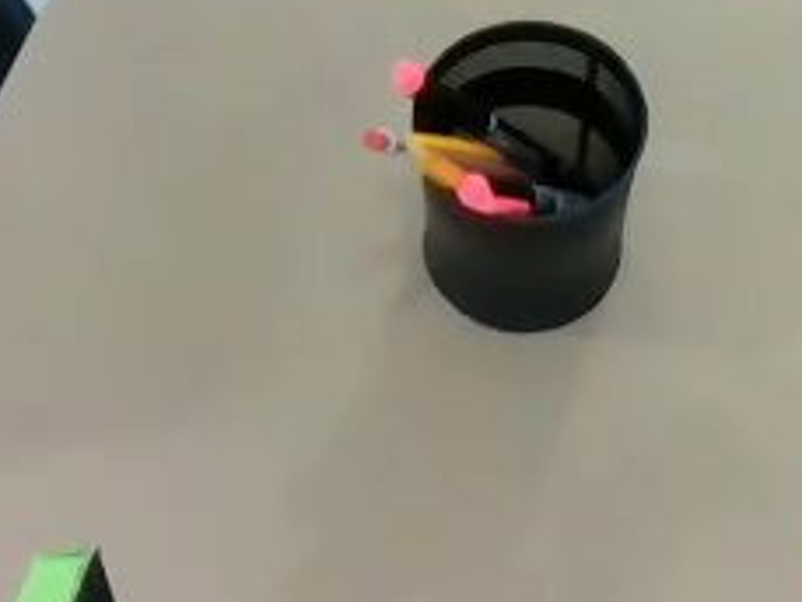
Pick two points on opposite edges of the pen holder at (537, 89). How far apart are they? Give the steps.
Real size ~ 12.2 cm
Opposite edges: (530, 22), (530, 330)
Apparent size = 330 - 22 = 308 px
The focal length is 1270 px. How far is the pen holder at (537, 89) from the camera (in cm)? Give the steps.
Distance from the camera = focal length * real size / apparent size = 1270 * 12.2 / 308 = 50.3 cm
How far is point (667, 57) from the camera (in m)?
0.57
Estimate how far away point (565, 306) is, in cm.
49.7
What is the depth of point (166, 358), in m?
0.51
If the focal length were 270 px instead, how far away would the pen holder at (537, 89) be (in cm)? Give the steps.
Distance from the camera = focal length * real size / apparent size = 270 * 12.2 / 308 = 10.7 cm
